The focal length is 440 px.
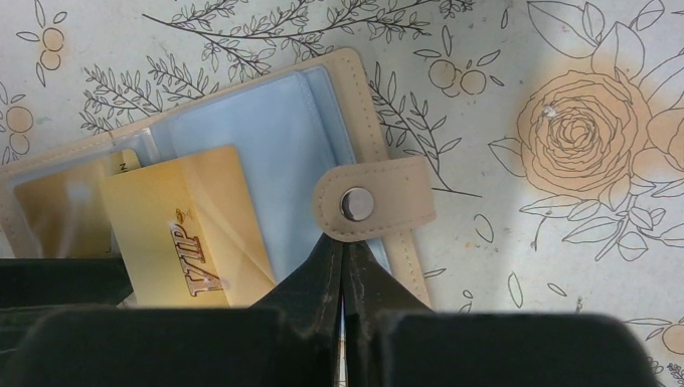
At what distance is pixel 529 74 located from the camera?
0.14 meters

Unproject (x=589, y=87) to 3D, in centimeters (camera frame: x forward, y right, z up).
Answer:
(13.6, 7.9, 3.4)

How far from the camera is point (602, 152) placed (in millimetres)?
139

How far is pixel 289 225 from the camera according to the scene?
154 millimetres

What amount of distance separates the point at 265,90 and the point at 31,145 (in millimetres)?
107

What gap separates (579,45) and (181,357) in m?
0.15

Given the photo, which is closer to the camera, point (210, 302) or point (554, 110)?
point (554, 110)

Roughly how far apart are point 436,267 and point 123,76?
0.14 meters

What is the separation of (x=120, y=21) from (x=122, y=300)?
0.349 feet

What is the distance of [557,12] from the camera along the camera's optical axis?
0.441ft

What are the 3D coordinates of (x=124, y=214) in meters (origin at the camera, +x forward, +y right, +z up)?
(0.162, -0.081, -0.008)

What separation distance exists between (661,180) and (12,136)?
0.24 m

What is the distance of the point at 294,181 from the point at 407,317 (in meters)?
0.12

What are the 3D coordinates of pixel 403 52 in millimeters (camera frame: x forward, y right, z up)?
(145, 21, 47)

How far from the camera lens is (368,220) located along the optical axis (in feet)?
0.41

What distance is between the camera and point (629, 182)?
13.9 centimetres

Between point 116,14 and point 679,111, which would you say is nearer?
point 679,111

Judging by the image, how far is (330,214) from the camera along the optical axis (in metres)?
0.12

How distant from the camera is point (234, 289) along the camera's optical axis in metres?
0.16

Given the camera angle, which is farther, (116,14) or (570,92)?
(116,14)

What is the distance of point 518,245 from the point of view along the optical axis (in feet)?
0.49
